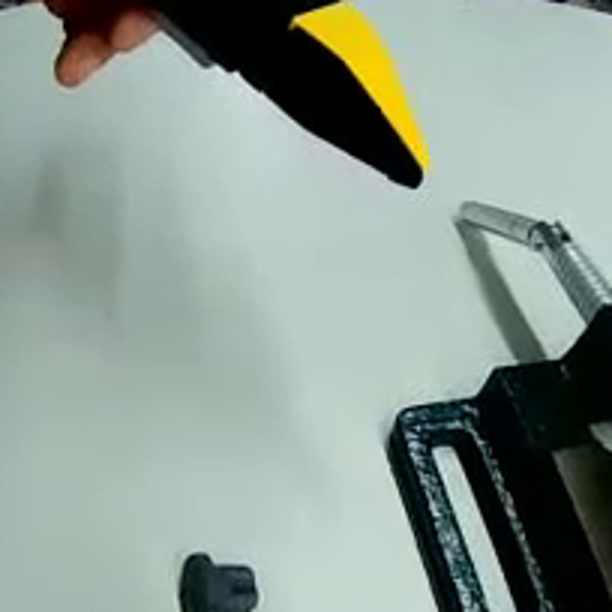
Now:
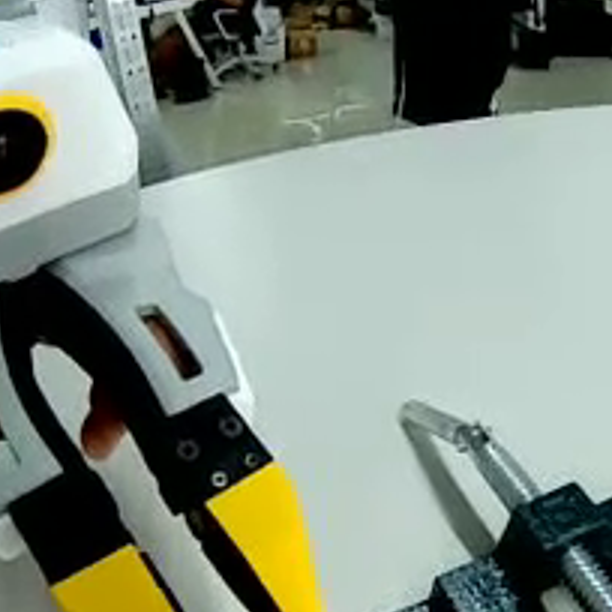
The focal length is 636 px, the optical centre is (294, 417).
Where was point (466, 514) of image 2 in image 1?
[519, 325]
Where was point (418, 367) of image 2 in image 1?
[477, 179]
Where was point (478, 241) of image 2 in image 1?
[549, 95]
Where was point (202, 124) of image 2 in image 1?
out of view
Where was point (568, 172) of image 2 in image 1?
out of view
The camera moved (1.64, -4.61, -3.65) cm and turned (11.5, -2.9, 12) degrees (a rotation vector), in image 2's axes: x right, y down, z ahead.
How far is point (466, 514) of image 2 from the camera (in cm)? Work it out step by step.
In image 1: (519, 325)
Lens distortion: too large to triangulate
Depth by eye ≈ 25.1 cm
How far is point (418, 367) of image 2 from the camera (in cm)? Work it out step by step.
In image 1: (477, 179)
Lens distortion: too large to triangulate
Depth by eye ≈ 32.3 cm
